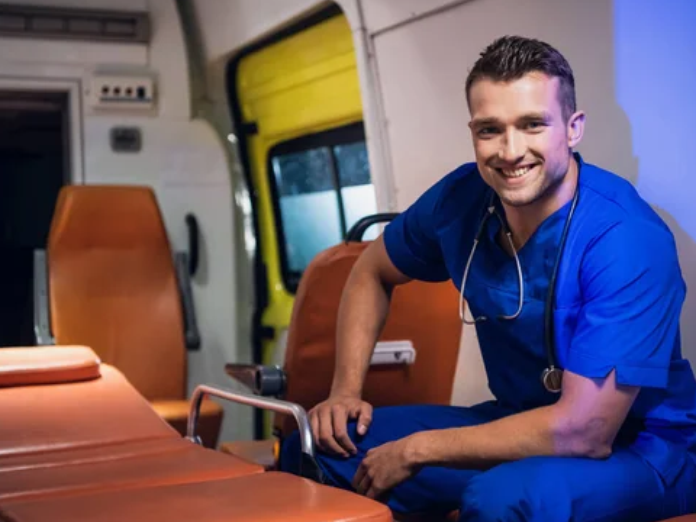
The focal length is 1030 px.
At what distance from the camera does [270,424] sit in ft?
17.5

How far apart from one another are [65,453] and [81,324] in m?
2.00

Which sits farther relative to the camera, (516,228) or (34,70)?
(34,70)

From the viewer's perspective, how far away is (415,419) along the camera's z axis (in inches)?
93.7

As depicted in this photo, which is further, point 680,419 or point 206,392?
point 206,392

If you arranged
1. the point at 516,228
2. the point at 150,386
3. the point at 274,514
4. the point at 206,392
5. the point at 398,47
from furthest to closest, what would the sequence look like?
1. the point at 150,386
2. the point at 398,47
3. the point at 206,392
4. the point at 516,228
5. the point at 274,514

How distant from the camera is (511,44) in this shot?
2.05 meters

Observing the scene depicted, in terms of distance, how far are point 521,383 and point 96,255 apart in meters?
2.73

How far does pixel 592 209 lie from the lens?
79.9 inches

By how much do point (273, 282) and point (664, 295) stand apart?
3.59 metres

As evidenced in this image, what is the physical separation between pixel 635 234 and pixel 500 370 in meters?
0.48

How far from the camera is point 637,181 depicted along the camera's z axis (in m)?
2.53

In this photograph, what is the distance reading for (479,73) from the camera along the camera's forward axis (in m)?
2.08

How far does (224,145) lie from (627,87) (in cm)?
308

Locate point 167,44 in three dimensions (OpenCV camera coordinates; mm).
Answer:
(-891, -1071, 5133)

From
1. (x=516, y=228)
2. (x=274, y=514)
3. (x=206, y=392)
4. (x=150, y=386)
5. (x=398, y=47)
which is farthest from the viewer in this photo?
(x=150, y=386)

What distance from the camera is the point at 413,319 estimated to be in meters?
2.93

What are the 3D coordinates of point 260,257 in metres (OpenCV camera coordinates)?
(-0.46, -0.02, 5.40)

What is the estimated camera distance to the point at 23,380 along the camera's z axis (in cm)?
293

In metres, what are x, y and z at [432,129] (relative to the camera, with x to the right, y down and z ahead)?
(0.28, -0.43, 3.38)

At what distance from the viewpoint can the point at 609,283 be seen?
6.25 feet

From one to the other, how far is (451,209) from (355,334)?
394mm

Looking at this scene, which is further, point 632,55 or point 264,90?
point 264,90
